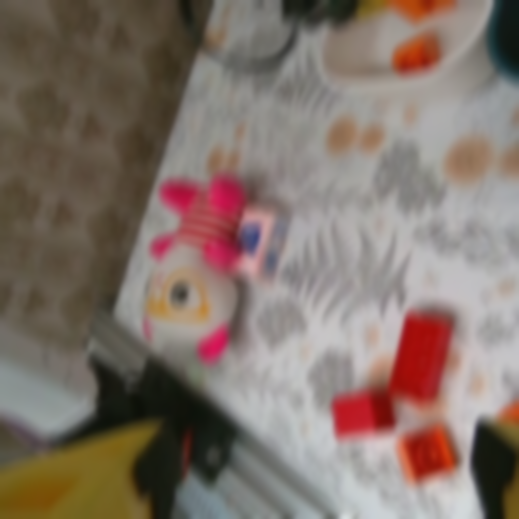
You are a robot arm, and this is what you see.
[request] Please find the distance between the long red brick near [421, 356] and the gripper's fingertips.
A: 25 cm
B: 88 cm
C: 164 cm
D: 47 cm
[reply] A
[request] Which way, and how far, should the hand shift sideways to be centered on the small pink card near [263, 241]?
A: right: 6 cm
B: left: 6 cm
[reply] B
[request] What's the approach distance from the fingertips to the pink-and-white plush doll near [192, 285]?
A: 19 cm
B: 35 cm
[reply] B
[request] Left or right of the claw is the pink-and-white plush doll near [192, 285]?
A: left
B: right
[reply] A
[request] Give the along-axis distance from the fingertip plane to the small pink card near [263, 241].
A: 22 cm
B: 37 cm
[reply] B
